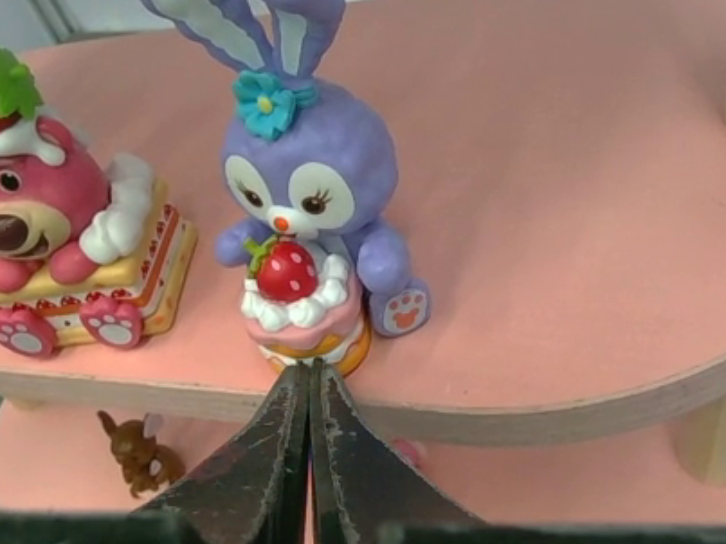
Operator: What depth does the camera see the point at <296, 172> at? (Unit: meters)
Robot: 0.131 m
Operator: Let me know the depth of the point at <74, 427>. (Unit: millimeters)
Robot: 383 mm
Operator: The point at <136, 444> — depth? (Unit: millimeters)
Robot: 316 mm
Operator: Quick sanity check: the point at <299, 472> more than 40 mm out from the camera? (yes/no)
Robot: Yes
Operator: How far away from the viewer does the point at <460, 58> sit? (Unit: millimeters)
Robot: 229 mm
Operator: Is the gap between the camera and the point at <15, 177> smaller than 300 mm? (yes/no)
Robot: Yes
